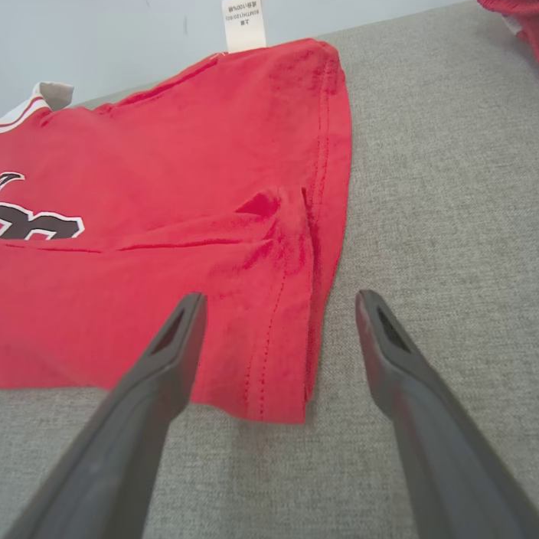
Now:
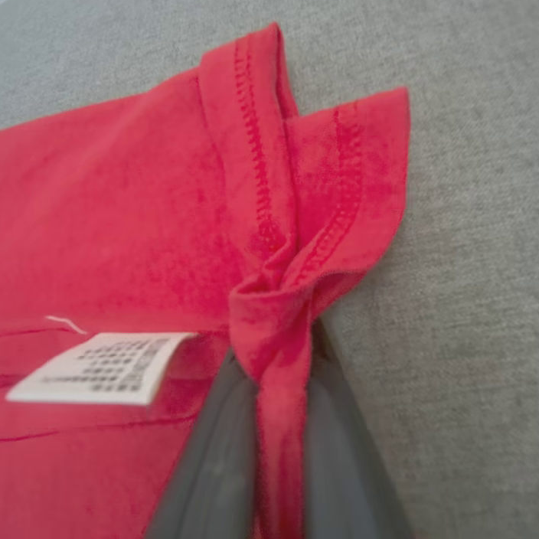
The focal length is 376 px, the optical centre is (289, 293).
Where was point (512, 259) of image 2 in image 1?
[445, 345]
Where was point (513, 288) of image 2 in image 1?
[444, 365]
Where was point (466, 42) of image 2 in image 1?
[430, 194]
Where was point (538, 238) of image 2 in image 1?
[465, 332]
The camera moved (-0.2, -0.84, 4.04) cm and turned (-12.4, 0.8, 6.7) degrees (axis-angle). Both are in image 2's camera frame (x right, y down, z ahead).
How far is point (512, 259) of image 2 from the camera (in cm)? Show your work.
In image 1: (445, 345)
Lens distortion: small
Without the rotation = (445, 345) rotated by (12.4, -0.8, -6.7) degrees = (439, 245)
Shift in x = 439 - 512 = -73 px
Pixels from centre = 439 - 289 = 150 px
Depth = (focal length * move right - pixels from centre * move ahead) / shift = (376 * (-0.2) - 150 * 4.04) / (-73) = (-75.2 - 606) / (-73) = -681.2 / (-73) = 9.3 cm
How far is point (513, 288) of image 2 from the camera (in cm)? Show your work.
In image 1: (444, 365)
Lens distortion: small
Without the rotation = (444, 365) rotated by (12.4, -0.8, -6.7) degrees = (438, 265)
Shift in x = 438 - 513 = -75 px
Pixels from centre = 438 - 289 = 149 px
Depth = (focal length * move right - pixels from centre * move ahead) / shift = (376 * (-0.2) - 149 * 4.04) / (-75) = (-75.2 - 601.96) / (-75) = -677.16 / (-75) = 9.0 cm
